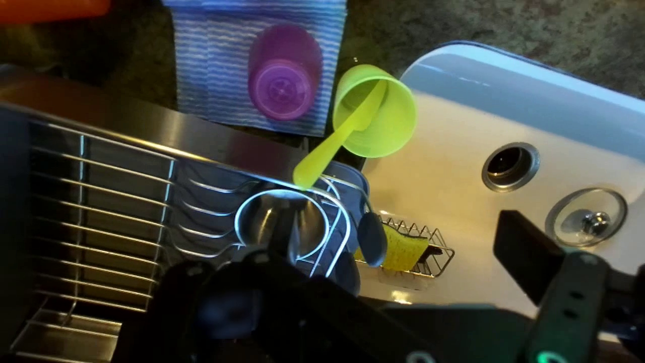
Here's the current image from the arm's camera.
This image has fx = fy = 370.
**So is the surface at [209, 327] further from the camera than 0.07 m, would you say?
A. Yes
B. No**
A

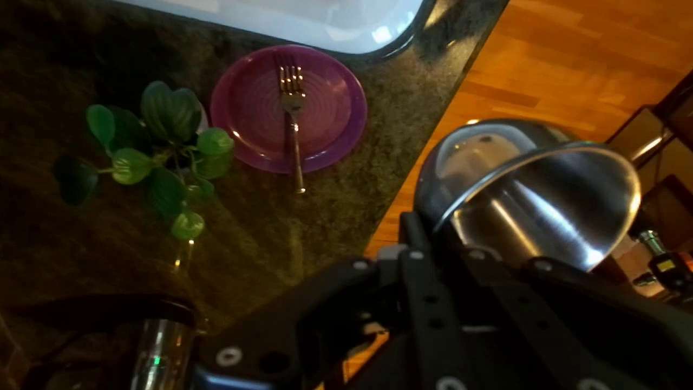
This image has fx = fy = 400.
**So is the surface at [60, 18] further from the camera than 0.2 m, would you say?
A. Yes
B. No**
A

